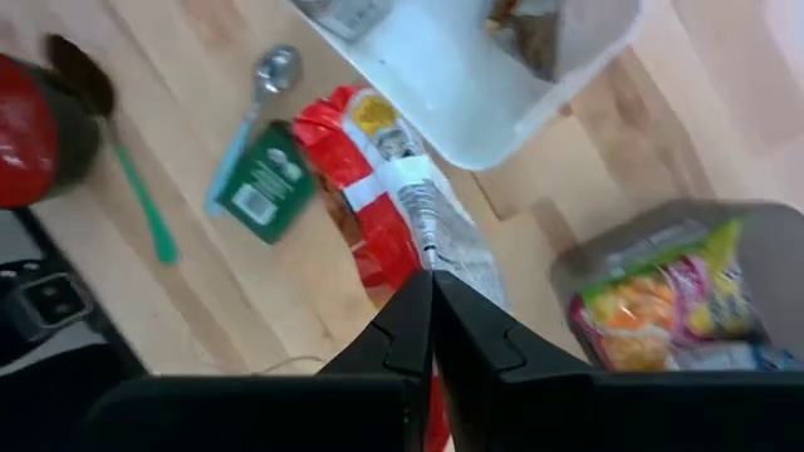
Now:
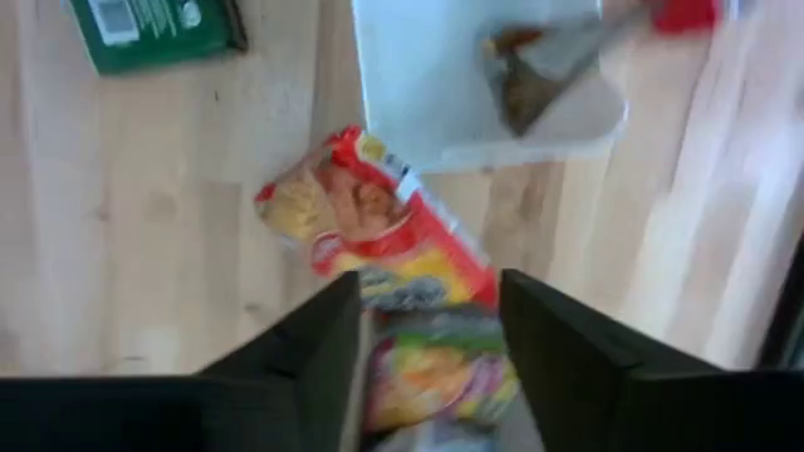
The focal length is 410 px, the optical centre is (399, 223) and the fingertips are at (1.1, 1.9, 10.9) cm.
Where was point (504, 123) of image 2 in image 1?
[536, 75]
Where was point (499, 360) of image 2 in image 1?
[691, 262]
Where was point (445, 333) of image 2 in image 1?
[623, 267]
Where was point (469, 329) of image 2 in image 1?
[644, 251]
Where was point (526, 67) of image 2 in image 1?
[526, 18]
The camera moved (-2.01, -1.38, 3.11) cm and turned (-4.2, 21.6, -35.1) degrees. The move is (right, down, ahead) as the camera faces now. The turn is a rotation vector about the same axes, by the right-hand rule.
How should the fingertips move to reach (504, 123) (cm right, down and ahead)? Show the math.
Same point in image 1: (536, 75)
Lens distortion: small
Without the rotation = (536, 75) rotated by (4.2, -21.6, 35.1) degrees = (451, 112)
Parallax in x = 451 − 504 = -53 px
Pixels from centre = 451 − 399 = 52 px
Depth = (focal length × move right − pixels from centre × move ahead) ÷ parallax = (410 × (-2.01) − 52 × 3.11) ÷ (-53) = (-824.1 − 161.72) ÷ (-53) = -985.82 ÷ (-53) = 18.6 cm
Right of the camera = (x − centre x) × depth ÷ focal length = (504 − 399) × 18.6 ÷ 410 = 4.8 cm
Down from the camera = (y − centre y) × depth ÷ focal length = (123 − 223) × 18.6 ÷ 410 = -4.5 cm
From the fingertips = (right, down, depth) − fingertips = (4.8, -4.5, 18.6) − (1.1, 1.9, 10.9) = (3.7, -6.4, 7.7) cm
Between the fingers? no
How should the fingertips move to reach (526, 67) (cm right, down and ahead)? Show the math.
Same point in image 1: (526, 18)
Lens distortion: small
Without the rotation = (526, 18) rotated by (4.2, -21.6, 35.1) degrees = (475, 62)
Parallax in x = 475 − 526 = -51 px
Pixels from centre = 475 − 399 = 76 px
Depth = (focal length × move right − pixels from centre × move ahead) ÷ parallax = (410 × (-2.01) − 76 × 3.11) ÷ (-51) = (-824.1 − 236.36) ÷ (-51) = -1060.46 ÷ (-51) = 20.8 cm
Right of the camera = (x − centre x) × depth ÷ focal length = (526 − 399) × 20.8 ÷ 410 = 6.4 cm
Down from the camera = (y − centre y) × depth ÷ focal length = (67 − 223) × 20.8 ÷ 410 = -7.9 cm
From the fingertips = (right, down, depth) − fingertips = (6.4, -7.9, 20.8) − (1.1, 1.9, 10.9) = (5.3, -9.8, 9.9) cm
Between the fingers? no
